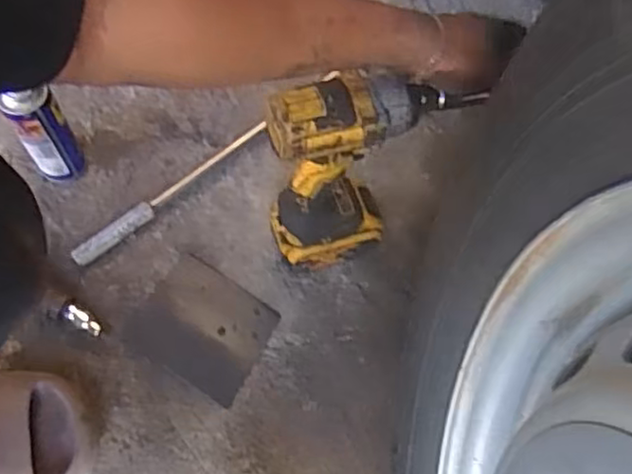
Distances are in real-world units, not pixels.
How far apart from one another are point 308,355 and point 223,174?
236 mm

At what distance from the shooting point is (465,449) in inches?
16.55

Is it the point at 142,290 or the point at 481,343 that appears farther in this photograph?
the point at 142,290

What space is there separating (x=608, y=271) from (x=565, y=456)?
0.286ft

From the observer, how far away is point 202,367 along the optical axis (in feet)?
2.202

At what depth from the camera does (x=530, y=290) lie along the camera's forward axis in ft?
1.129

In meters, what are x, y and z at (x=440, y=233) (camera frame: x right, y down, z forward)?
(0.140, -0.004, 0.742)

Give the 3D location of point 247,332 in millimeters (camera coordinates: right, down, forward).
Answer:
(-72, 100, 686)

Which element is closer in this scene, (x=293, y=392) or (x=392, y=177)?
(x=293, y=392)

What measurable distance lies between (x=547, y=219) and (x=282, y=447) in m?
0.433

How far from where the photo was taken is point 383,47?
1.502 feet

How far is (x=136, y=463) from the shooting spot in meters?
0.629

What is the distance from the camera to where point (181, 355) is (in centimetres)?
67.4

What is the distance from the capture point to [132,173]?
2.487 feet

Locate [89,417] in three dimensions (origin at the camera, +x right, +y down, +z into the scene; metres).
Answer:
(-0.213, 0.170, 0.606)

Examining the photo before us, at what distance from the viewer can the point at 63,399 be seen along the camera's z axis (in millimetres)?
608

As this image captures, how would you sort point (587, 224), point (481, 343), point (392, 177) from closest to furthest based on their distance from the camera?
1. point (587, 224)
2. point (481, 343)
3. point (392, 177)

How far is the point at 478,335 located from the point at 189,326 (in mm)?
380

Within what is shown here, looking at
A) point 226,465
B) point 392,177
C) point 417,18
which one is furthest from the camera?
point 392,177

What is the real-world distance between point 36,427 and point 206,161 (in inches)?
13.48

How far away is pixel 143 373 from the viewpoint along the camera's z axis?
2.176ft

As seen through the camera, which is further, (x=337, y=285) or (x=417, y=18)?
(x=337, y=285)

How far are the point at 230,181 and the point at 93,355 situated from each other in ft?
0.813
